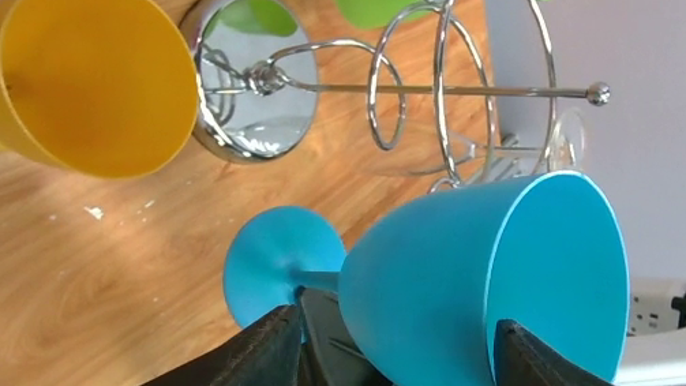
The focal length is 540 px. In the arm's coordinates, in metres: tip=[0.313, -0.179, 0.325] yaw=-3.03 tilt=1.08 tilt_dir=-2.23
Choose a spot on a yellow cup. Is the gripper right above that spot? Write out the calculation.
Yellow cup: at (74, 75)
Spot straight below the gripper: (5, 219)
Offset right in the picture ≈ 0.015 m
Offset up in the picture ≈ 0.085 m
Picture right, in the arm's axes = (cos(yaw), sin(yaw)) = (cos(-3.03), sin(-3.03)) = (-0.994, -0.111)
Picture up, in the arm's axes = (-sin(yaw), cos(yaw)) = (0.111, -0.994)
Move = offset right · picture right + offset up · picture up = 0.015 · (-0.994, -0.111) + 0.085 · (0.111, -0.994) = (-0.005, -0.086) m
New position = tip + move = (0.313, -0.179) + (-0.005, -0.086) = (0.308, -0.265) m
Length of the move = √((-0.005)² + (-0.086)²) = 0.086 m
Lined up (within 0.02 m)? 0.086 ≥ 0.02, so no
